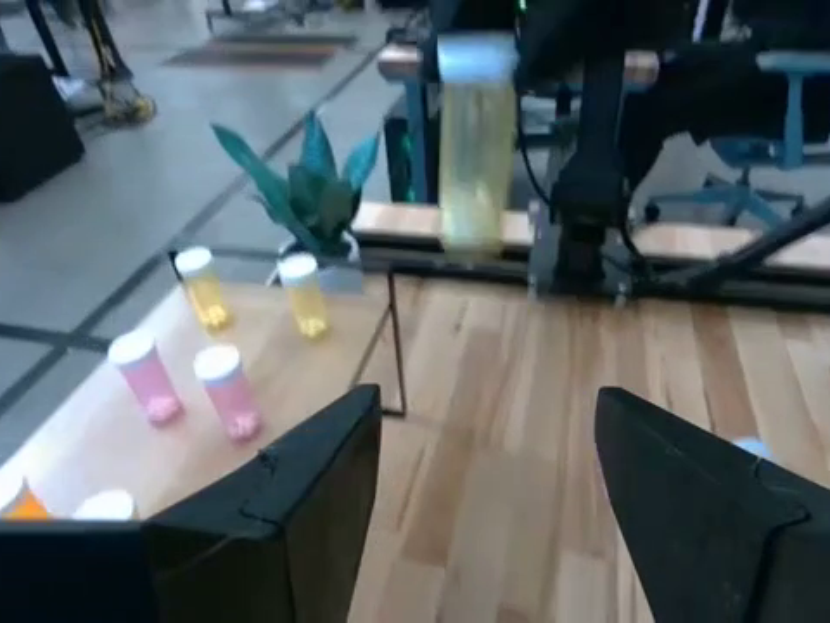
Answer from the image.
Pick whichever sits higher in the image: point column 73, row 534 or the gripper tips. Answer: The gripper tips.
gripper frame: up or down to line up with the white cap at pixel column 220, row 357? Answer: Down.
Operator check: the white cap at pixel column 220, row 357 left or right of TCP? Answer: Left.
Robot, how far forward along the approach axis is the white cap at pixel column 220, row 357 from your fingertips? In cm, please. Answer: Roughly 21.2 cm.
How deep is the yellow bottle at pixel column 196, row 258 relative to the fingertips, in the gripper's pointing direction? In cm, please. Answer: Roughly 31.8 cm.
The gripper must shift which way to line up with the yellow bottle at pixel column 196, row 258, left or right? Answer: Left.
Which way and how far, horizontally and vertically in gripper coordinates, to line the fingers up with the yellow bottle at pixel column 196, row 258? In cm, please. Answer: 20.3 cm to the left / 4.9 cm down.
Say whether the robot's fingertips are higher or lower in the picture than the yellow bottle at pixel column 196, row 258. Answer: Lower.
